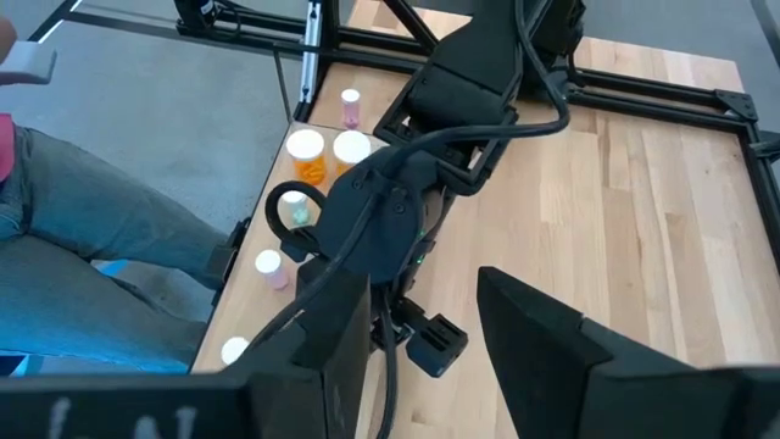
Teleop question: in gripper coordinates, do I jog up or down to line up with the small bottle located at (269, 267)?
down
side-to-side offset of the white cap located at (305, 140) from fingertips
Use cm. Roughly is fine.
12 cm left
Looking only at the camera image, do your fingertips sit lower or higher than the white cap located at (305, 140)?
lower
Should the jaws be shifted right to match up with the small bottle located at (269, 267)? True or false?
false
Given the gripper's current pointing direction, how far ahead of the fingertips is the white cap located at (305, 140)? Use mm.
394 mm
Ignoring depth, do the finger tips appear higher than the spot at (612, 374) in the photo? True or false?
true
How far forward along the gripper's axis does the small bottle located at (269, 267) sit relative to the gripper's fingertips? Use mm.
272 mm
